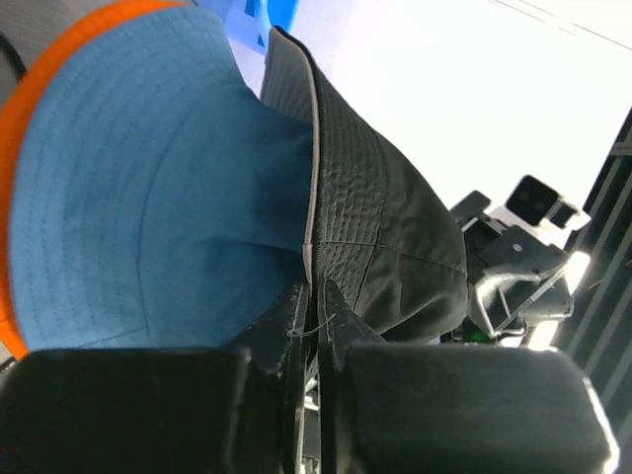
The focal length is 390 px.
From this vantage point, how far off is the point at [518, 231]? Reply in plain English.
The depth is 36.1 cm.

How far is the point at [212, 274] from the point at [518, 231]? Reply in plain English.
That's roughly 29.9 cm.

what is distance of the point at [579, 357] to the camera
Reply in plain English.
That's 245.6 cm.

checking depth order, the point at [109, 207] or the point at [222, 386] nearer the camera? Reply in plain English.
The closer one is the point at [222, 386].

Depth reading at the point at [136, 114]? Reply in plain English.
Estimated at 17.8 cm.

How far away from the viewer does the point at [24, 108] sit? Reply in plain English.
It's 15.8 cm away.

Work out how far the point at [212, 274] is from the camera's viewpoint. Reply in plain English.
The depth is 18.5 cm.

